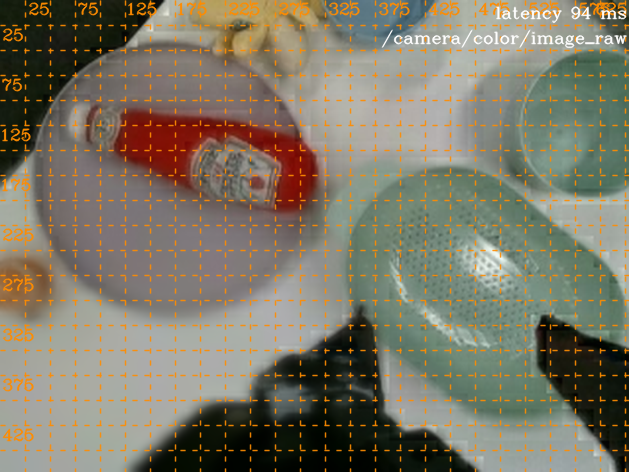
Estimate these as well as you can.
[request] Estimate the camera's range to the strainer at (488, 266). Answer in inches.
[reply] 21.5 inches
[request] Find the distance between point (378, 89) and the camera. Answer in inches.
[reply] 23.1 inches
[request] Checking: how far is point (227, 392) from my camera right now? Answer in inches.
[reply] 23.2 inches
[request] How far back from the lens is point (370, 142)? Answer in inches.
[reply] 23.1 inches
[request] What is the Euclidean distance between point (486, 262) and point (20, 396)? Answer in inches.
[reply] 18.1 inches
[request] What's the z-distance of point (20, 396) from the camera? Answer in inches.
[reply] 23.6 inches
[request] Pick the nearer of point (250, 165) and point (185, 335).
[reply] Point (250, 165)
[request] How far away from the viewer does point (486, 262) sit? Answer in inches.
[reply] 21.5 inches
